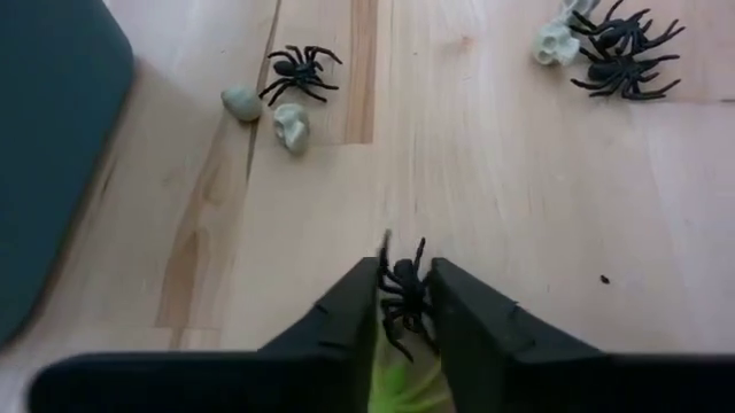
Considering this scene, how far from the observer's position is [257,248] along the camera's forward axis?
0.395 feet

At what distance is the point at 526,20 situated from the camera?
144 mm

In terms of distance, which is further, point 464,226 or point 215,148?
point 215,148

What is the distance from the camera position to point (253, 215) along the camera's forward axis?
0.12 meters

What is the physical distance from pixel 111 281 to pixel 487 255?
12.1 centimetres

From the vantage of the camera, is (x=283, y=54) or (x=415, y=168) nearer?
(x=415, y=168)

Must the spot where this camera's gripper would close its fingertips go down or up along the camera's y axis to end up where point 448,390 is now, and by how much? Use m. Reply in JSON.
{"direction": "down", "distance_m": 0.029}

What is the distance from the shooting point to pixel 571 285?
4.13 inches

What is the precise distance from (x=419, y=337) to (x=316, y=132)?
0.08m

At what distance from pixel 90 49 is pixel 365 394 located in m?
0.14

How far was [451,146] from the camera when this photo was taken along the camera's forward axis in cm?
12.6

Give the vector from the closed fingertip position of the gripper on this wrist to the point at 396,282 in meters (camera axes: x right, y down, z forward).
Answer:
(-0.002, 0.002, 0.001)

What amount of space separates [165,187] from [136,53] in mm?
73

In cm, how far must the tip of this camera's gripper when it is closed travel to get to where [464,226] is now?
2.4

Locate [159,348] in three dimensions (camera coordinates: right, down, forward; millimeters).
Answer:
(-64, 42, 112)

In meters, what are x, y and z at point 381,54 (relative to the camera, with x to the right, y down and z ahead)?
(0.004, -0.061, 0.145)

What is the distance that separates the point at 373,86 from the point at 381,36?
0.03 meters

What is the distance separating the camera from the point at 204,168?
13.5cm

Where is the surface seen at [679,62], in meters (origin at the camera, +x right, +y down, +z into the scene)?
(0.107, -0.051, 0.128)

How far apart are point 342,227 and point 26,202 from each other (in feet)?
0.31

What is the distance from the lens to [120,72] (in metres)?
0.14

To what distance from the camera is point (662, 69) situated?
12.7cm

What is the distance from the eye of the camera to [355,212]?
0.397 feet

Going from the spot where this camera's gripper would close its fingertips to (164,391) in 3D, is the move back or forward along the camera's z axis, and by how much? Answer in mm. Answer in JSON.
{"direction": "back", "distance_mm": 74}

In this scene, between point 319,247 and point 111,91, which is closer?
point 319,247
